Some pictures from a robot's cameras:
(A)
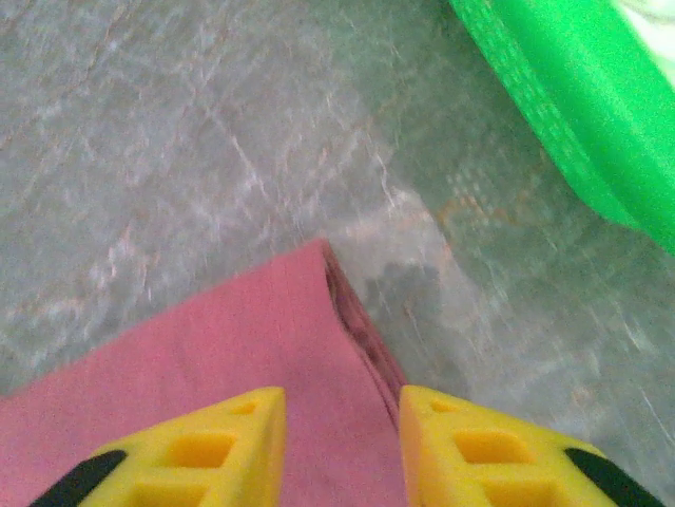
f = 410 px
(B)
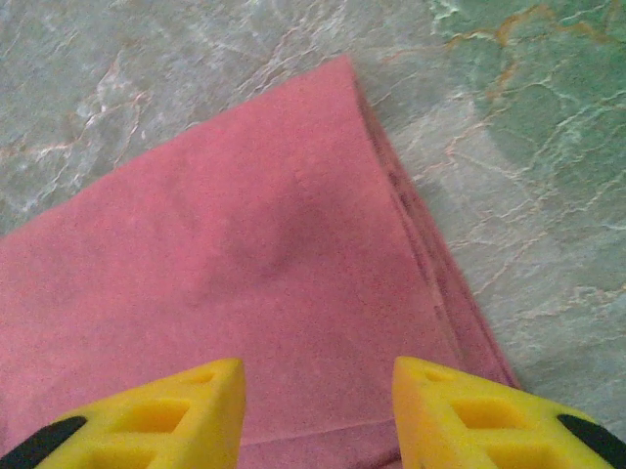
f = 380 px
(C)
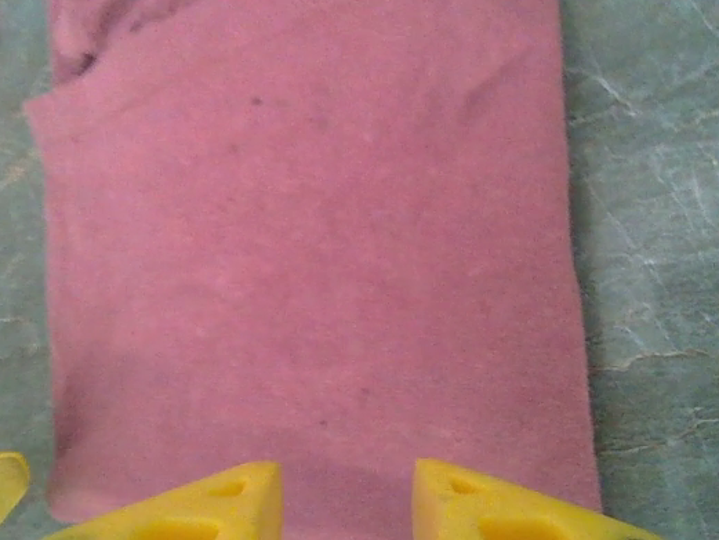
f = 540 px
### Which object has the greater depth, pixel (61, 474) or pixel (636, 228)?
Out of pixel (61, 474) and pixel (636, 228), the one further from the camera is pixel (61, 474).

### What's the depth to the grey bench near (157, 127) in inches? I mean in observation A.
Looking through the camera, the grey bench near (157, 127) is about 7.2 in away.

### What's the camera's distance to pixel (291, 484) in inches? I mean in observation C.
The picture puts pixel (291, 484) at a depth of 6.9 in.

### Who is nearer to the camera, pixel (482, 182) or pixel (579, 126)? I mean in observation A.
Between pixel (482, 182) and pixel (579, 126), the lens is nearest to pixel (579, 126).

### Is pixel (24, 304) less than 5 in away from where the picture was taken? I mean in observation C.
No

